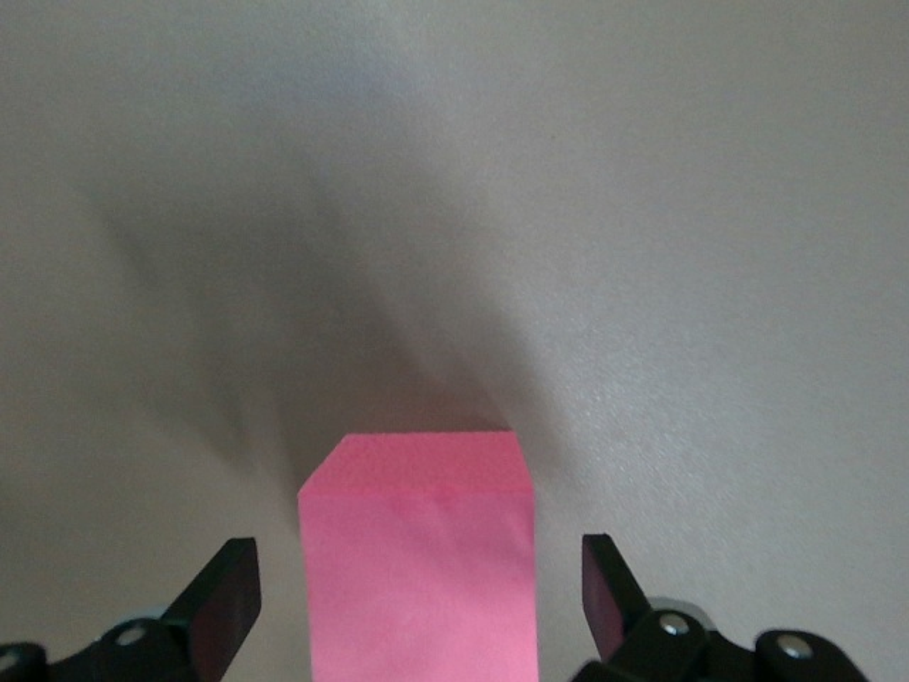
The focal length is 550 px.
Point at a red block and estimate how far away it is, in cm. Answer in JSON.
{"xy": [421, 556], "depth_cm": 13.4}
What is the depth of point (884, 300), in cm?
18.6
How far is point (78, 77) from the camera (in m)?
0.184
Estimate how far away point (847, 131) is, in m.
0.181
